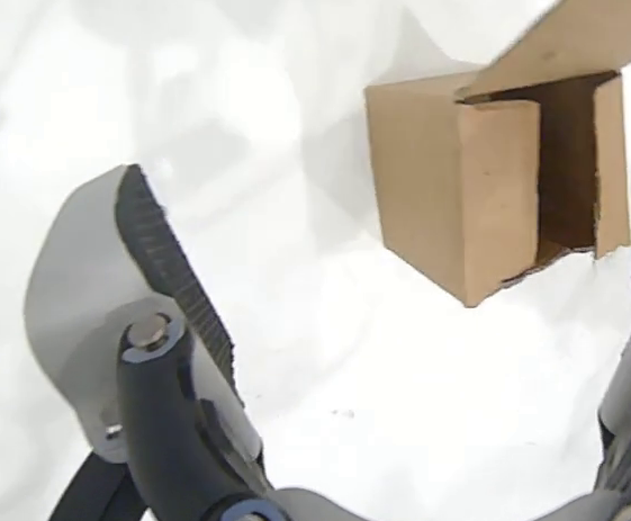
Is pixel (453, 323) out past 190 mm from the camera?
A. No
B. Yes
B. Yes
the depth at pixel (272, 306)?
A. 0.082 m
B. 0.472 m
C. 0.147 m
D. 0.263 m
D. 0.263 m
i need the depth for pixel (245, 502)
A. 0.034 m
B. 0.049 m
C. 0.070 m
C. 0.070 m
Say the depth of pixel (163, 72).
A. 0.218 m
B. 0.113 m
A. 0.218 m
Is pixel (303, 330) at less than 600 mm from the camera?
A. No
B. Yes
B. Yes
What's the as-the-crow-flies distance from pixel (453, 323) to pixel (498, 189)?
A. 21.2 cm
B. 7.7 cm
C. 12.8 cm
C. 12.8 cm
